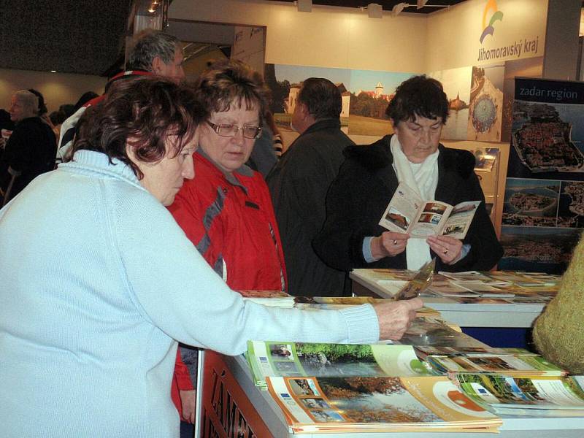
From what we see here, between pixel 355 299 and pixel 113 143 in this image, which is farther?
pixel 355 299

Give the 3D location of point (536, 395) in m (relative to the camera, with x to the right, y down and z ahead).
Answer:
(0.53, 0.38, 1.52)

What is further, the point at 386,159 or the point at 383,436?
the point at 386,159

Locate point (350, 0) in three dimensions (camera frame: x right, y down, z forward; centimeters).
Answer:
(76, -285, 911)

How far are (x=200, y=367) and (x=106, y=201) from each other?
894 millimetres

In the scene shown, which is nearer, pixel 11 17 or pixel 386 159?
pixel 386 159

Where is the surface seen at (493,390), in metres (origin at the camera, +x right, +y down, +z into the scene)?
(0.43, 0.37, 1.51)

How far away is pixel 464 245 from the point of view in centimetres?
315

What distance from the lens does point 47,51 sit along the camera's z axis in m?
16.5

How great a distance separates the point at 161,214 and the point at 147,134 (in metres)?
0.21

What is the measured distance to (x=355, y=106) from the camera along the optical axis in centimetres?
929

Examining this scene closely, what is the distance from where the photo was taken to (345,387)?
1458mm

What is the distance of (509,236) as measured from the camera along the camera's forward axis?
5.87 meters

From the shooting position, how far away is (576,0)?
266 inches

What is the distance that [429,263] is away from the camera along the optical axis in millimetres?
2172

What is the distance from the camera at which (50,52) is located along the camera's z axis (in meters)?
16.5

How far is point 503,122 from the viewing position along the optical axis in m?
7.45

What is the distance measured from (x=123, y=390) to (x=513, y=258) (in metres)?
4.96

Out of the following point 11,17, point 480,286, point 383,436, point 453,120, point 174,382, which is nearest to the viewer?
point 383,436

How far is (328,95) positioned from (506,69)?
4093 millimetres

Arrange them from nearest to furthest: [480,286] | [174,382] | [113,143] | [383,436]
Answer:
[383,436] < [113,143] < [174,382] < [480,286]

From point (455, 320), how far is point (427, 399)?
117 cm

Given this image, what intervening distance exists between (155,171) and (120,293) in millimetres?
311
